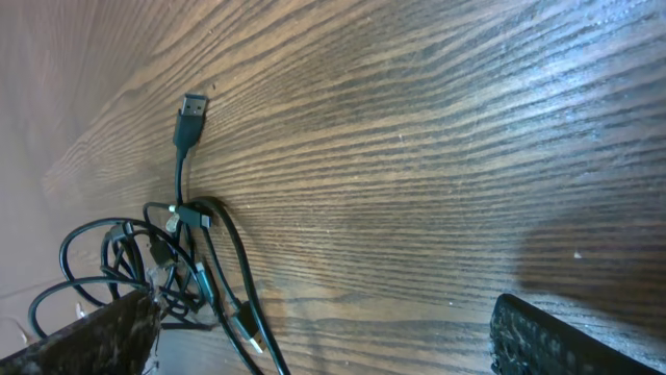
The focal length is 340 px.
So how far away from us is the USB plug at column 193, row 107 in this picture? About 8.1 inches from the camera.
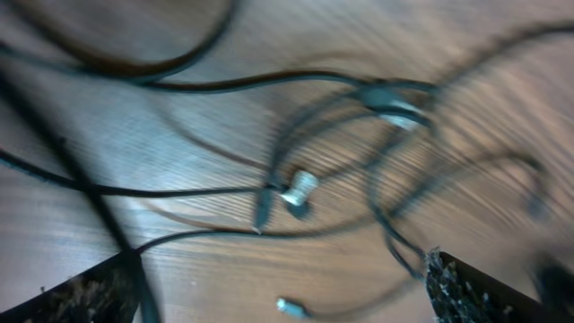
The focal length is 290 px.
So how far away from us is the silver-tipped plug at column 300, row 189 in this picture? About 7.2 inches from the camera.
